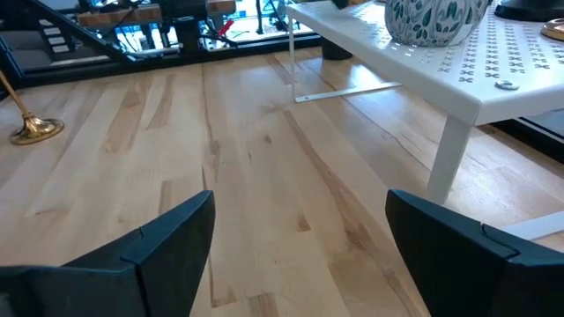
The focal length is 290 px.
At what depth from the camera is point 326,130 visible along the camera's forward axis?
0.369 meters

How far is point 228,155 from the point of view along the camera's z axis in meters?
0.337

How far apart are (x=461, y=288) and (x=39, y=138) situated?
0.495m

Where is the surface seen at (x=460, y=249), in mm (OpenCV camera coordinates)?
(45, 22, 71)

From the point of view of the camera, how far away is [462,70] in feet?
0.503

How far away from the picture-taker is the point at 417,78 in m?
0.159

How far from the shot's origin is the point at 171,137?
0.377 meters

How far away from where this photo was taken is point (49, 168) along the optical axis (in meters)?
0.335

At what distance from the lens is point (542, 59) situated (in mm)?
159

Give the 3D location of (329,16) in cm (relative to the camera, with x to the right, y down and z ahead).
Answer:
(5.0, -14.6, 29.3)

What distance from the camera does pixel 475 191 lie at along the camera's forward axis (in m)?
0.268

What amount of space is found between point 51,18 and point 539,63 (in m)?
0.719

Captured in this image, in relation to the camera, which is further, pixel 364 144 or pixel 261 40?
pixel 261 40

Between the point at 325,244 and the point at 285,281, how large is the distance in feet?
0.146

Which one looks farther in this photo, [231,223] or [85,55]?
[85,55]

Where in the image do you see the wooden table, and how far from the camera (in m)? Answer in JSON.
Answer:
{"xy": [263, 158], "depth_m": 0.329}

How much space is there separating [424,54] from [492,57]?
1.43 inches

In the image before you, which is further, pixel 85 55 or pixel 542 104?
pixel 85 55
